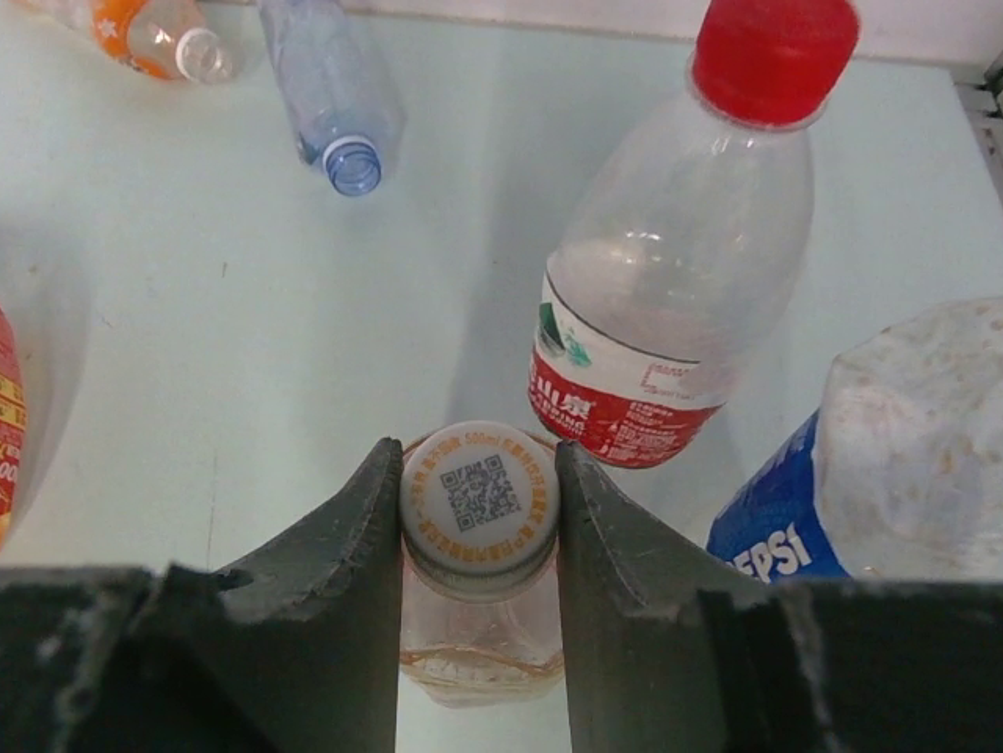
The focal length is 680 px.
Left/right direction to push the cap at column 773, row 50 to the printed code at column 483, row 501: left.
Vertical direction in the photo, the printed code to the cap at column 773, row 50: up.
